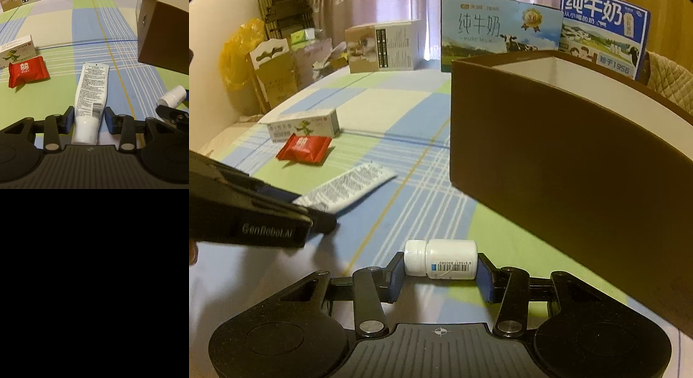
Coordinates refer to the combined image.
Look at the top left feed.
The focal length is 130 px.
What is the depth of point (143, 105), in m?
0.177
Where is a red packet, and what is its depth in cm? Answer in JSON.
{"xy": [28, 72], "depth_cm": 18.8}
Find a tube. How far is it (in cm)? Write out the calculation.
Pixel: (92, 89)
Edge pixels: (74, 102), (105, 105)
Size in the image = √((105 - 74)² + (105 - 102)²) = 31 px
Physical size ≈ 3.9 cm
Depth = focal length × physical size / size in the image = 130 × 3.9 / 31 = 16.4 cm
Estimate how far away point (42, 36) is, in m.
0.274
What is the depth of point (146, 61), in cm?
22.3
